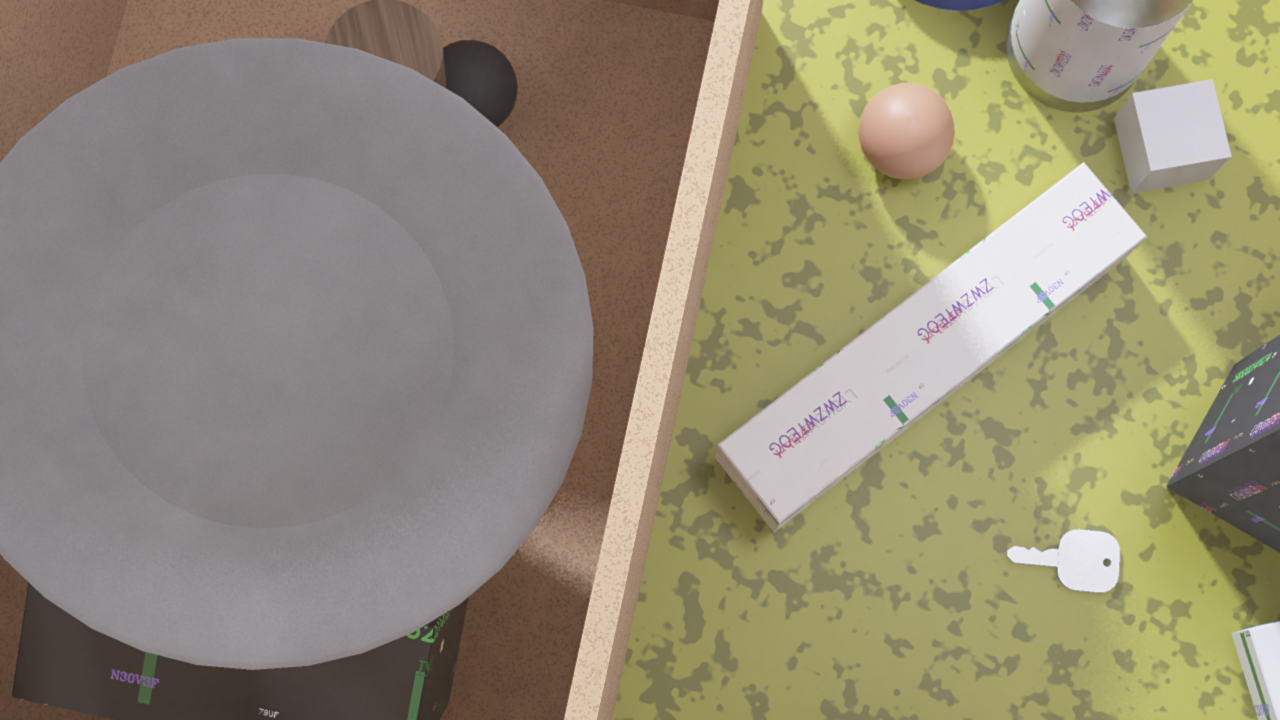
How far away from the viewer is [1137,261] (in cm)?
89.5

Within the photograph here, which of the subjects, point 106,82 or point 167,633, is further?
point 167,633

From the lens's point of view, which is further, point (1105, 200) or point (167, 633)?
point (1105, 200)

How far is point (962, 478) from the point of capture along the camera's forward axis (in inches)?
34.51

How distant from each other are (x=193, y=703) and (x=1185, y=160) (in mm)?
478

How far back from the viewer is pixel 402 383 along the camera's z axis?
27.76 inches

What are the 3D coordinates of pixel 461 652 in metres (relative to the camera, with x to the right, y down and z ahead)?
(-0.078, 0.127, 0.860)

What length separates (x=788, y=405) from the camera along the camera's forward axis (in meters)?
0.84

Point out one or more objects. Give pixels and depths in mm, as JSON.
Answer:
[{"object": "block", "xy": [1172, 136], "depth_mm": 869}, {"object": "key", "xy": [1077, 560], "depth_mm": 866}]

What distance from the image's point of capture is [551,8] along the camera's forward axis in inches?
36.09

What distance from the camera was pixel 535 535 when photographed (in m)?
0.87

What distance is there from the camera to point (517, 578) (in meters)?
0.87

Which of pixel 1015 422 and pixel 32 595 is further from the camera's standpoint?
pixel 1015 422

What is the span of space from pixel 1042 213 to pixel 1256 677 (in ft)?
0.72

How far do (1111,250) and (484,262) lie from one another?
30.5 centimetres

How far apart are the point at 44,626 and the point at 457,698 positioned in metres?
0.18

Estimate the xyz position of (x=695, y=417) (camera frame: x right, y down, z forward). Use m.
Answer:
(0.025, 0.026, 0.882)

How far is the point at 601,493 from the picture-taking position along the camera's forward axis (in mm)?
873
